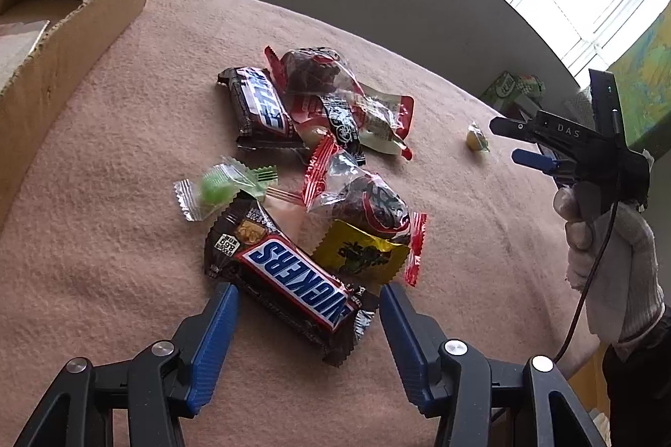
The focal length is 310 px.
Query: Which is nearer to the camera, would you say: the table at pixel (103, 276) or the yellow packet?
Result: the table
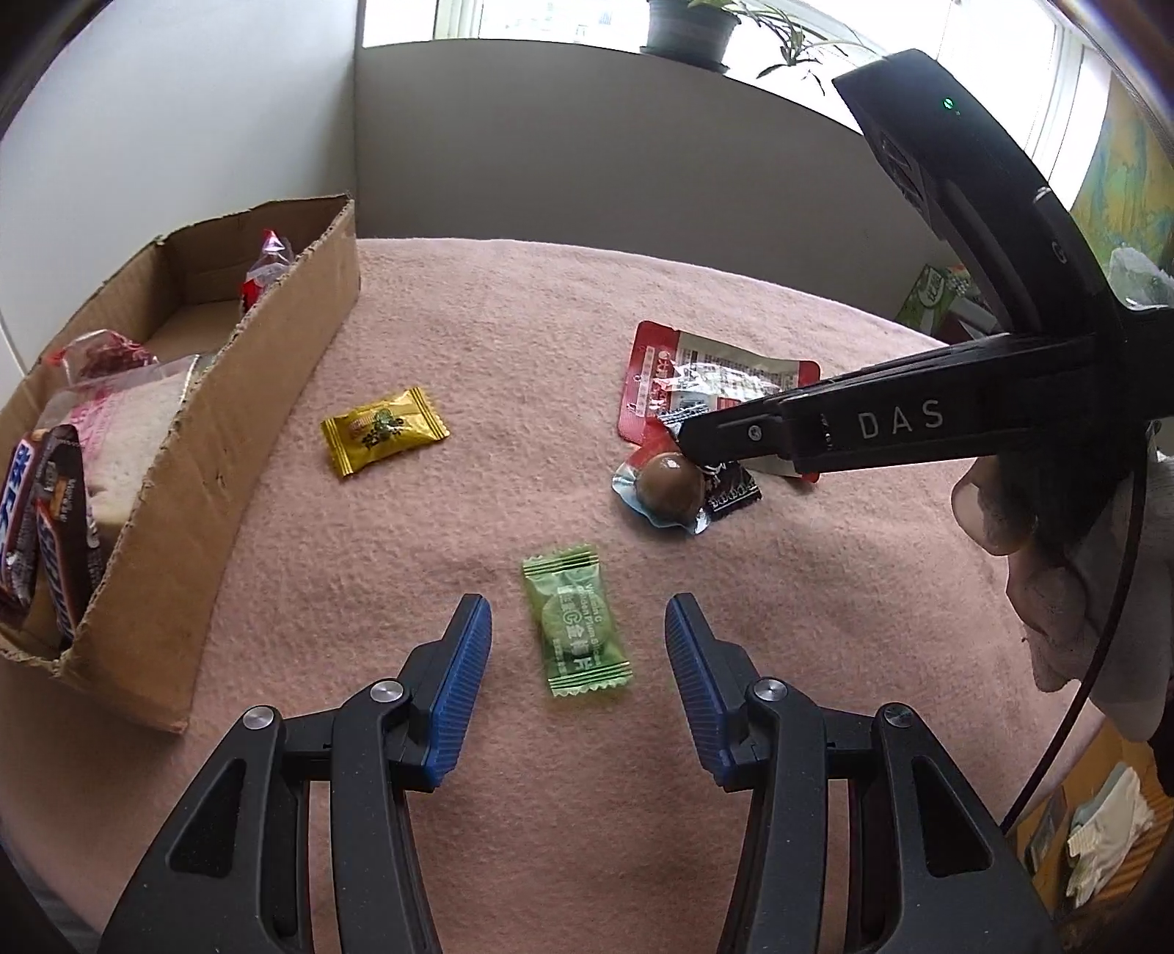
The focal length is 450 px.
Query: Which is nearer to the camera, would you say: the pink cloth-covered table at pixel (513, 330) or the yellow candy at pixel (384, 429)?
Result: the yellow candy
